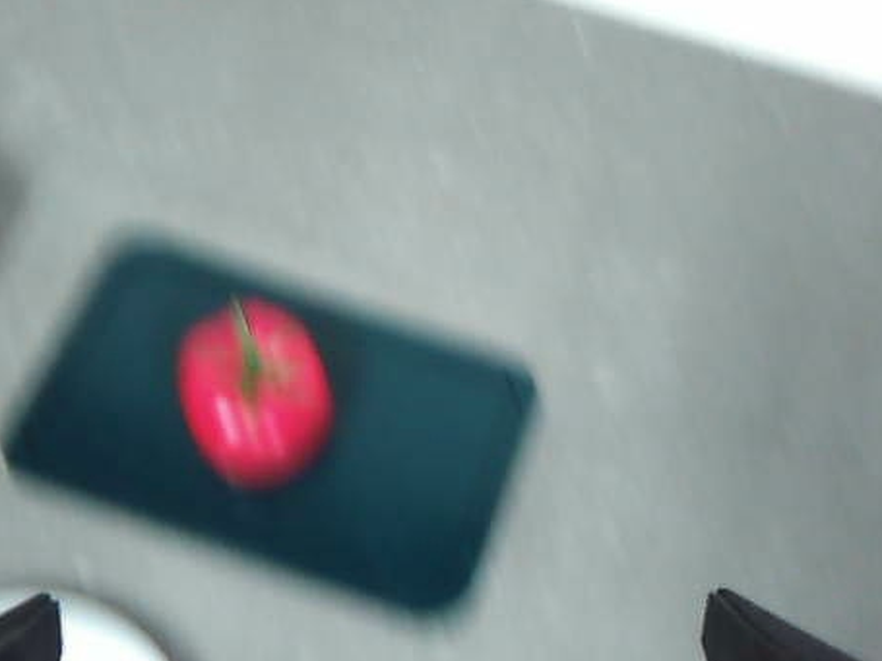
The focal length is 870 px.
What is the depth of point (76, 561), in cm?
46.0
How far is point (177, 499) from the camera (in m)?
0.47
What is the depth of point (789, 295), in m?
0.54
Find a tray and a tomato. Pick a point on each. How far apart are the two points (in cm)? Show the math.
Tray: at (408, 473), depth ≈ 48.3 cm
Tomato: at (254, 394), depth ≈ 42.4 cm
Offset in the image plane ≈ 8.8 cm
Depth offset = 48.3 − 42.4 = 5.9 cm
Straight-line distance = √(offset in the image plane² + depth offset²) = √(8.8² + 5.9²) = 10.6 cm
